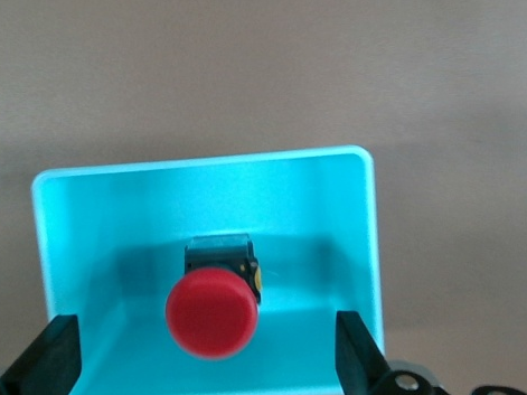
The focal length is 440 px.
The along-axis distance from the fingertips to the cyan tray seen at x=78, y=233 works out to 5.0 cm.
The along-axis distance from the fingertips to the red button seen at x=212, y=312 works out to 0.8 cm.
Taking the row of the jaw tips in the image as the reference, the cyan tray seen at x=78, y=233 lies above it.
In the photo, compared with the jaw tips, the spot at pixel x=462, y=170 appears higher.
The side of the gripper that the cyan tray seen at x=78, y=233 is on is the left.
